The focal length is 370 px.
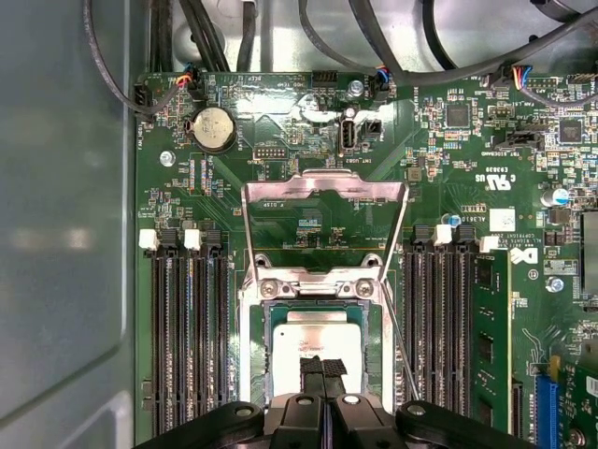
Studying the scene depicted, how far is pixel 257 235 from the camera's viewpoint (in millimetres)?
185

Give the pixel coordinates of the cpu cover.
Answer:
(324, 185)

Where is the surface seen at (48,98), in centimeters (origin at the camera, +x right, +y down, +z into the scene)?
(-8.5, -4.4, 12.4)

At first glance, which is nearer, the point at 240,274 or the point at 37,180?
the point at 37,180

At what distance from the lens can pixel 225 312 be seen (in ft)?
0.598

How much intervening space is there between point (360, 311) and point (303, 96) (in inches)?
4.35

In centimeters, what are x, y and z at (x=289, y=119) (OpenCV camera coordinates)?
(-0.5, -5.5, 18.6)

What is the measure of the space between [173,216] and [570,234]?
200 mm

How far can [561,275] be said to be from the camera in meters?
0.186

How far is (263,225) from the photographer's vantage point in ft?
0.607

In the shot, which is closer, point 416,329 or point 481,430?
point 481,430

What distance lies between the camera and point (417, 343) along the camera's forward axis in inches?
7.19

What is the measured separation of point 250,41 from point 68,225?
0.134 meters

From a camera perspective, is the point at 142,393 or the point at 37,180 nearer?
the point at 37,180

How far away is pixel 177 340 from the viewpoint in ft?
0.596

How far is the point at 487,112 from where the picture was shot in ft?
0.613

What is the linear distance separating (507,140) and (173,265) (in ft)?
0.571

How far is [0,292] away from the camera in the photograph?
0.104 metres
